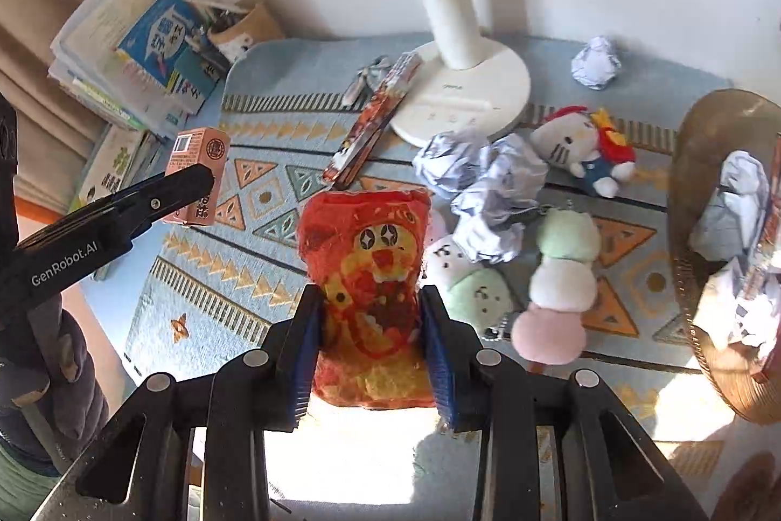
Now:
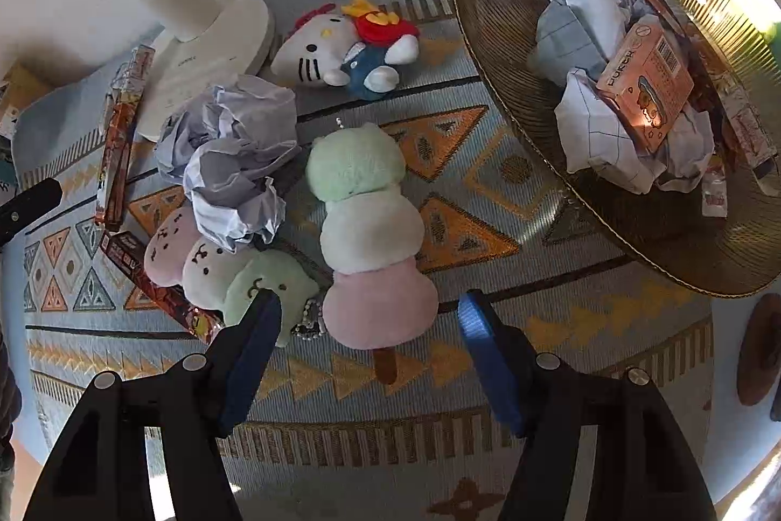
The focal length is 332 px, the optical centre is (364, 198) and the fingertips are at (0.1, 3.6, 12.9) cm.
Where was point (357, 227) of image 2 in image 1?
[558, 279]
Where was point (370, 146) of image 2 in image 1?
[587, 232]
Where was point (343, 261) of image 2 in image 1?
[541, 297]
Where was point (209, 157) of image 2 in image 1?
[491, 192]
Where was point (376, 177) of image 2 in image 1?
[584, 254]
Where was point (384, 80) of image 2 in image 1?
[610, 191]
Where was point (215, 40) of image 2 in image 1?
[482, 82]
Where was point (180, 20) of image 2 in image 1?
[457, 50]
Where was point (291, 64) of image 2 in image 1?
[548, 143]
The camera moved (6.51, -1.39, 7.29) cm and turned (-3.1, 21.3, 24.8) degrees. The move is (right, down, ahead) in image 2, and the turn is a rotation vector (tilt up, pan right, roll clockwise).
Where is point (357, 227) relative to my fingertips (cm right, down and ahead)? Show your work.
In image 1: (558, 279)
Lens distortion: too large to triangulate
Estimated depth ≈ 14.5 cm
Right of the camera = (x - centre x) * depth / focal length = (357 - 364) * 14.5 / 332 = -0.3 cm
Down from the camera = (y - centre y) * depth / focal length = (227 - 198) * 14.5 / 332 = 1.3 cm
From the fingertips = (right, down, depth) - fingertips = (-0.3, 1.3, 14.5) - (0.1, 3.6, 12.9) = (-0.4, -2.3, 1.6) cm
Would closing now pinch that exact spot? no
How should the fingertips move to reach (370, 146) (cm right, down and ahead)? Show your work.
In image 1: (587, 232)
Lens distortion: too large to triangulate
Estimated depth ≈ 15.2 cm
Right of the camera = (x - centre x) * depth / focal length = (370 - 364) * 15.2 / 332 = 0.3 cm
Down from the camera = (y - centre y) * depth / focal length = (146 - 198) * 15.2 / 332 = -2.4 cm
From the fingertips = (right, down, depth) - fingertips = (0.3, -2.4, 15.2) - (0.1, 3.6, 12.9) = (0.2, -6.0, 2.3) cm
Would closing now pinch that exact spot? no
